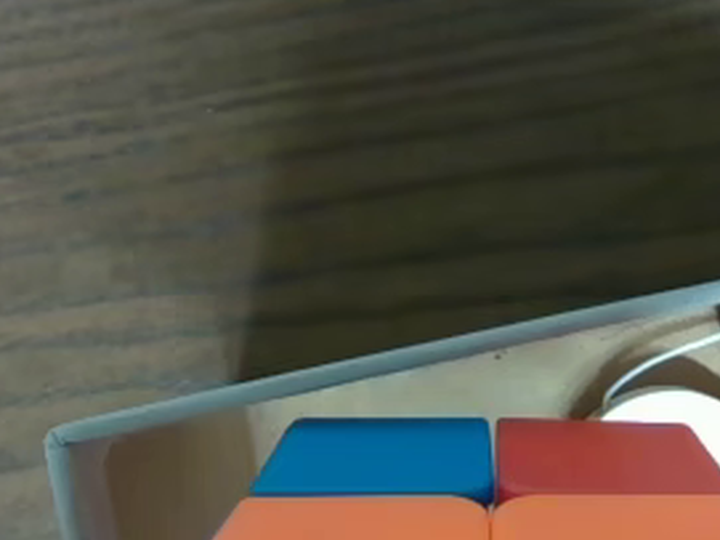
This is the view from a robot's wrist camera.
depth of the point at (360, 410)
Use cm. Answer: 20.1 cm
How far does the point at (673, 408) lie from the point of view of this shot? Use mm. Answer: 183 mm
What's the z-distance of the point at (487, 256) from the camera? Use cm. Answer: 20.4 cm
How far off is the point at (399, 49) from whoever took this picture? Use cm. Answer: 21.1 cm
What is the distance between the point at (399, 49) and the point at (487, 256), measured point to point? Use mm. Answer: 53 mm
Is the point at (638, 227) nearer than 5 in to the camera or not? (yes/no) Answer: no
